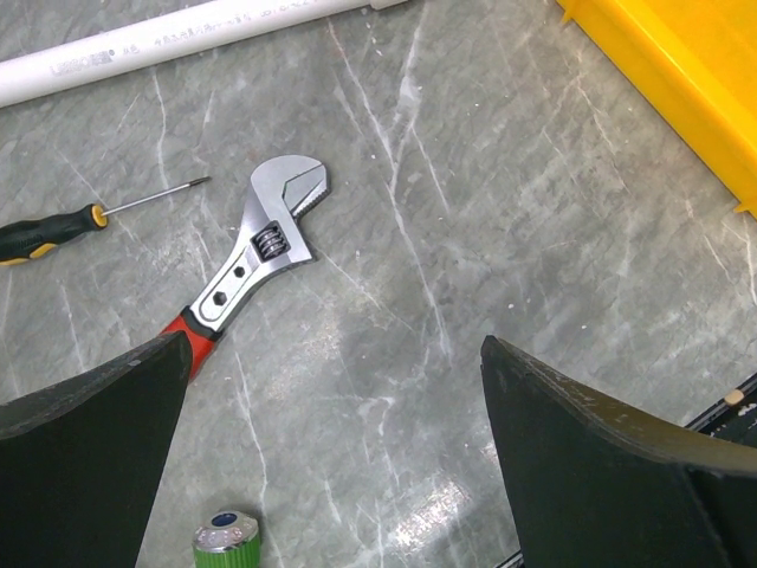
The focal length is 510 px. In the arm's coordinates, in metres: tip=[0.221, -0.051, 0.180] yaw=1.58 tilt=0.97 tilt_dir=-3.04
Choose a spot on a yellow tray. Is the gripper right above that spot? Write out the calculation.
Yellow tray: at (741, 65)
Going straight down, the gripper lands at: (379, 335)
Gap right in the picture ≈ 0.214 m
Gap up in the picture ≈ 0.162 m
Picture right, in the arm's axes = (cos(yaw), sin(yaw)) = (cos(1.58), sin(1.58)) = (-0.009, 1.000)
Picture up, in the arm's axes = (-sin(yaw), cos(yaw)) = (-1.000, -0.009)
Move = gap right × picture right + gap up × picture up = 0.214 × (-0.009, 1.000) + 0.162 × (-1.000, -0.009) = (-0.164, 0.213) m
Goal = tip + move = (0.221, -0.051) + (-0.164, 0.213) = (0.057, 0.162) m
Distance to move = √((-0.164)² + 0.213²) = 0.269 m
Lined up (within 0.02 m)? 0.269 ≥ 0.02, so no
